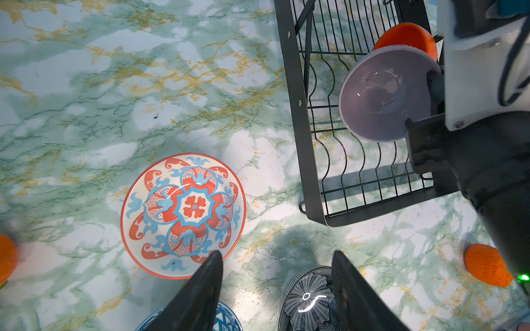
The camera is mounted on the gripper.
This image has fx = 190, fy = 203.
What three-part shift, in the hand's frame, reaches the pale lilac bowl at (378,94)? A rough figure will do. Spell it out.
Fifteen centimetres to the right, four centimetres up and twenty-one centimetres forward

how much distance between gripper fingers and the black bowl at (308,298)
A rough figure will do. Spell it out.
Twenty-three centimetres

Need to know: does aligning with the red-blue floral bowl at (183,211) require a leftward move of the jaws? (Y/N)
Y

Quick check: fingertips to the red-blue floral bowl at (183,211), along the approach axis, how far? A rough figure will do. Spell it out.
Twelve centimetres

